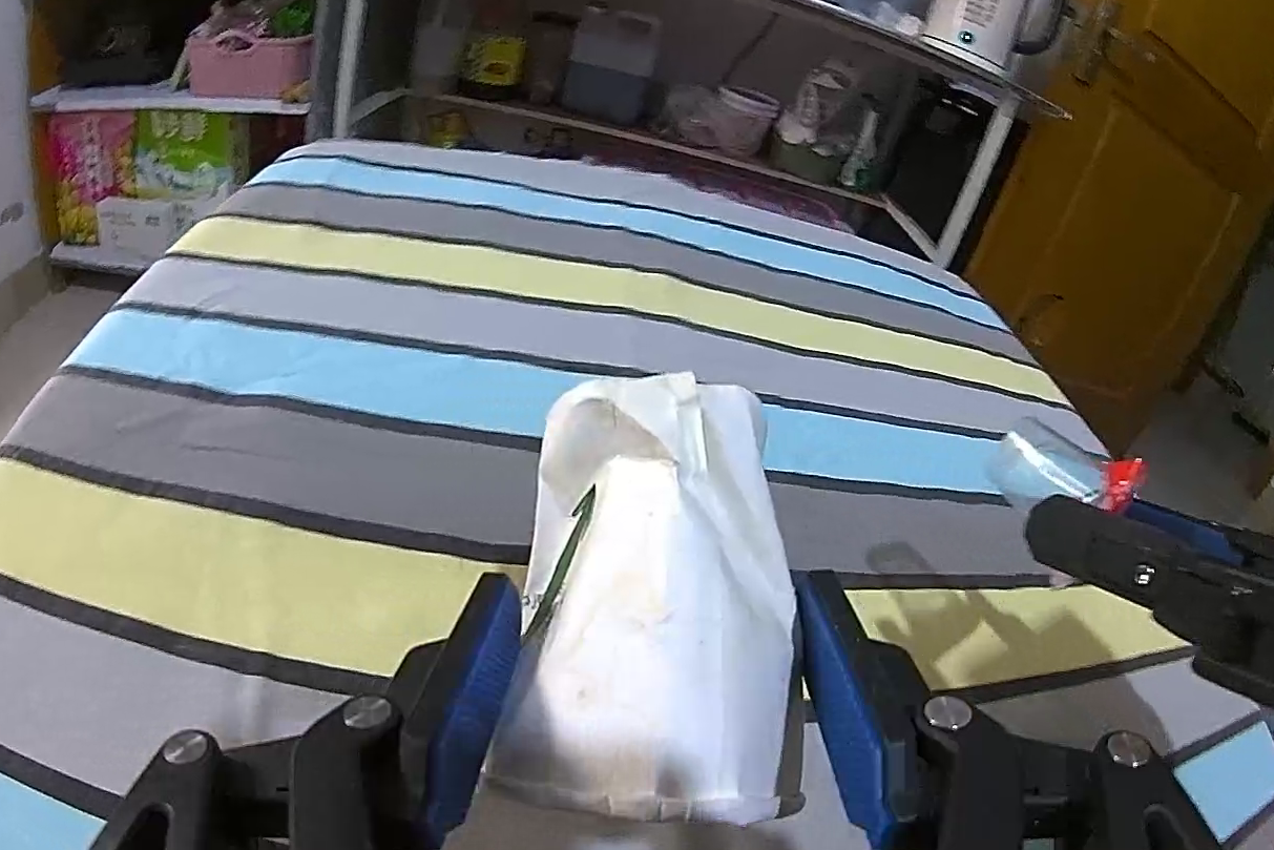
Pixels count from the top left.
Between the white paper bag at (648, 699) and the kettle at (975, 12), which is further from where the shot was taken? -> The kettle.
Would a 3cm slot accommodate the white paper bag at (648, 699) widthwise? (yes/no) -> No.
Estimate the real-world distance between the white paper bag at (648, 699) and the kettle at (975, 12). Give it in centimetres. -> Approx. 102.5cm.
